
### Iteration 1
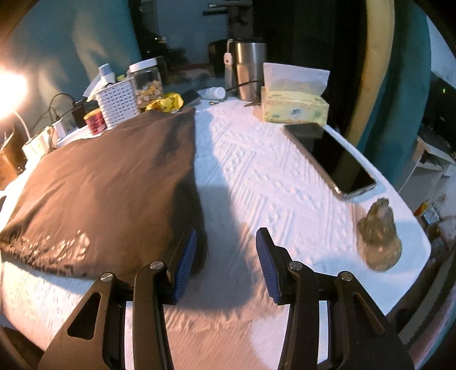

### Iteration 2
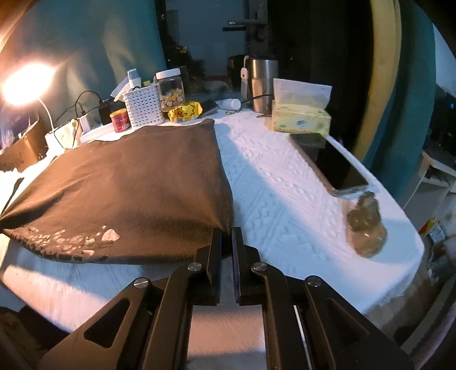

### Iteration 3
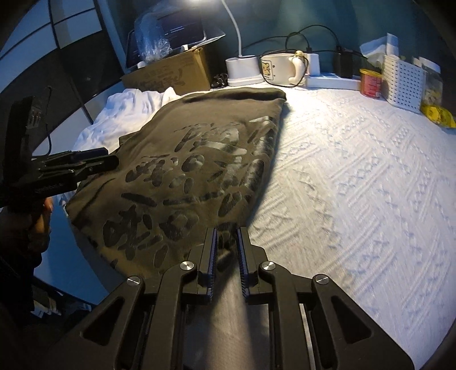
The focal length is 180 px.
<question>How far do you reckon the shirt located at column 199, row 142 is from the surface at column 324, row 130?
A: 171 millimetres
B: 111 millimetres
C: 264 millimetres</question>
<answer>A</answer>
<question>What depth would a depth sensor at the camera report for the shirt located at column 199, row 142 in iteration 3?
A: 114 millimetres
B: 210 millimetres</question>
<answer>B</answer>
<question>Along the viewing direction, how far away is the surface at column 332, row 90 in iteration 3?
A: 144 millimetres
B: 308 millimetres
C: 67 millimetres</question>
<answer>B</answer>
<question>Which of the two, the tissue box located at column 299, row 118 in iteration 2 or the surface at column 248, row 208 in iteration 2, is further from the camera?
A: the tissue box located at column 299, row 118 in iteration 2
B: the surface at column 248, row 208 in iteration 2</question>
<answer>A</answer>
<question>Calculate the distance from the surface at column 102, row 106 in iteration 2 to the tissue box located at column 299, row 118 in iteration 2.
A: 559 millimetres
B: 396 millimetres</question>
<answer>A</answer>
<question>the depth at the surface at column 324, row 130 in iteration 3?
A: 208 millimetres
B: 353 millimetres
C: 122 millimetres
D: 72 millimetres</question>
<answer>A</answer>
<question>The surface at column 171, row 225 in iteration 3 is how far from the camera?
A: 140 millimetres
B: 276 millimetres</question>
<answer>A</answer>
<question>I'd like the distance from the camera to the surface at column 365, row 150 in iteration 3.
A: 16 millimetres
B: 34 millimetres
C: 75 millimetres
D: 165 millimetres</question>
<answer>D</answer>
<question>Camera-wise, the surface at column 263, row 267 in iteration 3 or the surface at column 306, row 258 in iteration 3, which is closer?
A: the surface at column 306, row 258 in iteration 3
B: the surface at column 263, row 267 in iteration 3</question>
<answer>B</answer>
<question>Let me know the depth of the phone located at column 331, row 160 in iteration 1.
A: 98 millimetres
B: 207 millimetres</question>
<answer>B</answer>
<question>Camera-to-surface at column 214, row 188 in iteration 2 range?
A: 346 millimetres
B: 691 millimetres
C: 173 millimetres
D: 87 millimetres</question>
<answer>C</answer>
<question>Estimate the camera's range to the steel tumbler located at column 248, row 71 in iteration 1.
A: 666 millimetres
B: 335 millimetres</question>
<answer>B</answer>
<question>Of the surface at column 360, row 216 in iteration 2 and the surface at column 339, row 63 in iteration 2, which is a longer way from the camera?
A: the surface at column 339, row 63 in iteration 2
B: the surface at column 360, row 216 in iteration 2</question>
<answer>A</answer>
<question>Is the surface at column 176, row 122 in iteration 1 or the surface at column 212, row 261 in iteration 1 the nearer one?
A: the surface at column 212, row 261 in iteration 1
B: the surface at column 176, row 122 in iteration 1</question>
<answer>A</answer>
